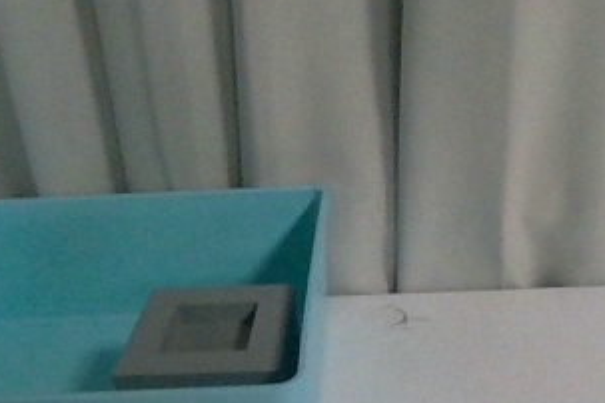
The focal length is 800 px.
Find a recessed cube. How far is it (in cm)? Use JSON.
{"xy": [220, 334], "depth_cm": 46.9}
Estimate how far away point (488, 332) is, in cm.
59.3
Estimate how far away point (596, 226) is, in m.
0.617
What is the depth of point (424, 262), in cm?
62.5
